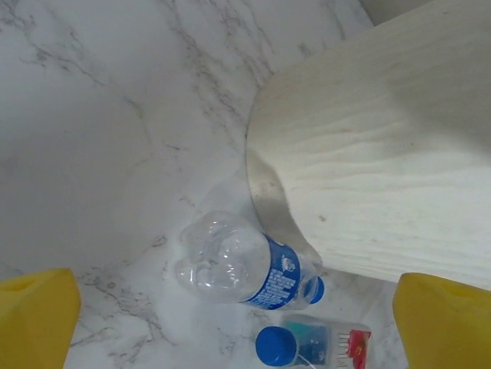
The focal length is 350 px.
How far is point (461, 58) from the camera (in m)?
0.191
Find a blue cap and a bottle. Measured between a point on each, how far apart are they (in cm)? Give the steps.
Blue cap: at (276, 344), depth ≈ 27.9 cm
Bottle: at (232, 264), depth ≈ 22.8 cm
Offset in the image plane ≈ 8.5 cm
Depth offset = 27.9 − 22.8 = 5.1 cm
Distance = √(offset in the image plane² + depth offset²) = √(8.5² + 5.1²) = 9.9 cm
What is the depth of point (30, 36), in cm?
20.1
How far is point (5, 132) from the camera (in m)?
0.190
